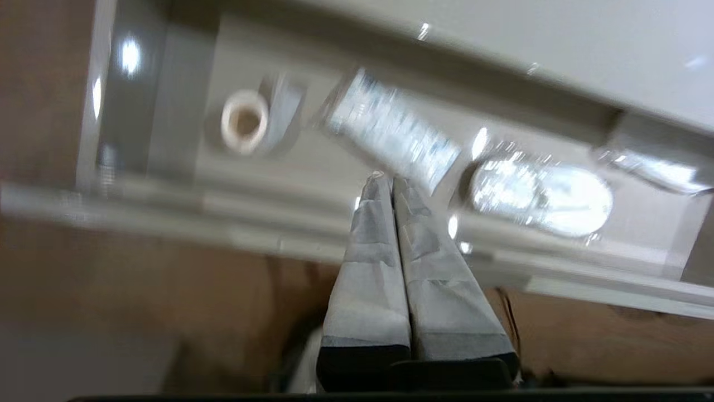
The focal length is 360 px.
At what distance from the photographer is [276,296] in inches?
39.02

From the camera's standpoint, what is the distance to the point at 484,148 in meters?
0.605

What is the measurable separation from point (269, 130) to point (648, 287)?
0.582m

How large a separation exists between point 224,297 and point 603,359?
1.311 metres

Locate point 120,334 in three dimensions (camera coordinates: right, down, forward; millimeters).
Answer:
(-603, 326, 923)

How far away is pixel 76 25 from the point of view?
80.4cm

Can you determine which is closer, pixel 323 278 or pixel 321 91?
pixel 321 91

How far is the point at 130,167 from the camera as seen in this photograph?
1.471 feet

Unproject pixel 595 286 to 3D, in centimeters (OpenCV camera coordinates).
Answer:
(29.8, 10.1, 45.2)

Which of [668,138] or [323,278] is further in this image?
[323,278]

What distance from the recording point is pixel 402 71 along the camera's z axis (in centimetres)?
55.8

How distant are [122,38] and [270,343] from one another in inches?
33.44

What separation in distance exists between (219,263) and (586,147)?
86.3cm

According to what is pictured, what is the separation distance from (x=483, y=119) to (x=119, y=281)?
36.09 inches

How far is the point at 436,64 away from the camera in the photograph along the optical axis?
0.567 meters

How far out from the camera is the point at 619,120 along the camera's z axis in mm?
619

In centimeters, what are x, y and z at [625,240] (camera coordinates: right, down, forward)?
(52.8, 6.8, 70.9)

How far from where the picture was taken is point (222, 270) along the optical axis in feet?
3.114

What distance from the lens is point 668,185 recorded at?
67.5cm

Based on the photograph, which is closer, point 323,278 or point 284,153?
point 284,153

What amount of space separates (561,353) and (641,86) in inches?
44.07
